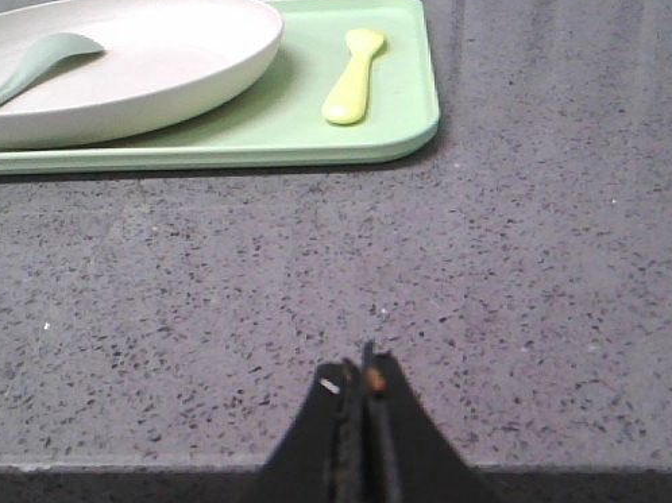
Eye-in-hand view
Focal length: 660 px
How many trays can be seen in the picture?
One tray
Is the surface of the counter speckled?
Yes, it is
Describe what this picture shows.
A light green tray holding a white dish and a yellow utensil, with a grey-green utensil resting in the dish, sits on a speckled grey countertop in front of a dark gripper.
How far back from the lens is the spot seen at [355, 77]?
About 38 cm
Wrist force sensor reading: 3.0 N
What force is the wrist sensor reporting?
The wrist sensor is reporting a force of 3.0 N.
